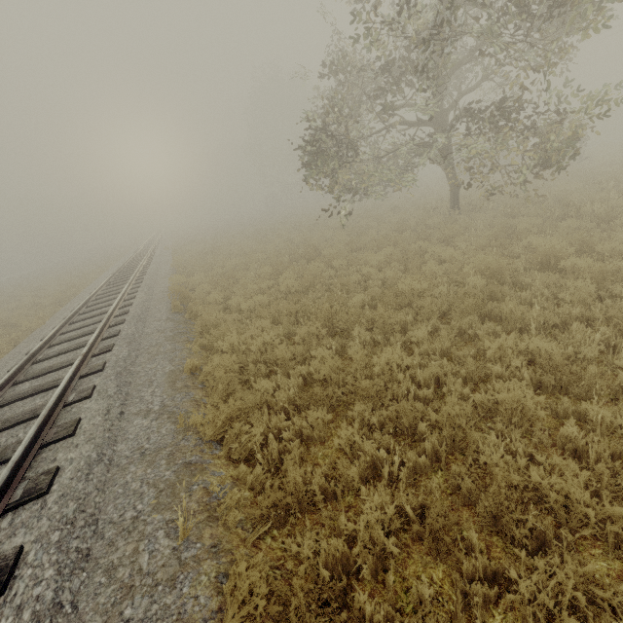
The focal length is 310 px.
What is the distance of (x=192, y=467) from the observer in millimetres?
3775

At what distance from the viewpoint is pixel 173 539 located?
9.64 ft

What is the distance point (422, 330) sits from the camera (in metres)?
5.45

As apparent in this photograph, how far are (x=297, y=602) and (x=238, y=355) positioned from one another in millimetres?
4342

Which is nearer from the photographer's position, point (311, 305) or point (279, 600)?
point (279, 600)

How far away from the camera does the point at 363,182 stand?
12.8 m

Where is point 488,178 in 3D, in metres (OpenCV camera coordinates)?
(5.64, -4.24, 9.94)

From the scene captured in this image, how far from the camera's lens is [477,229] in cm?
1185

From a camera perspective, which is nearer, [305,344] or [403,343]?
[403,343]

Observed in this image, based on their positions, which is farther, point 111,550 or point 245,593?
point 111,550

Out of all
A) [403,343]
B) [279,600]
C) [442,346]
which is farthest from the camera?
[403,343]

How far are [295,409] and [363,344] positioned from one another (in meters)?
1.99

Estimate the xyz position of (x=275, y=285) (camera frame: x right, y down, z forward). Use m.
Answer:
(-1.16, -0.84, 10.17)

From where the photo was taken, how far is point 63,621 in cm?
244

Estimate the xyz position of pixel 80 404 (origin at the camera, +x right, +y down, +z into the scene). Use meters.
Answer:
(-3.96, 1.59, 5.34)

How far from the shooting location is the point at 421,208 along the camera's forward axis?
16.4 m

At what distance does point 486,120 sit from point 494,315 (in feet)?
24.7

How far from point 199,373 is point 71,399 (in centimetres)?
212

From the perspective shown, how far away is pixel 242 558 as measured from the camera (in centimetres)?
259

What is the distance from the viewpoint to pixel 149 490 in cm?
350

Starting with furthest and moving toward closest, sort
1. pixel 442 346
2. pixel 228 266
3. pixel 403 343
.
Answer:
1. pixel 228 266
2. pixel 403 343
3. pixel 442 346

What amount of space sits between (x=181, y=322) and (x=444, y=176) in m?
34.4
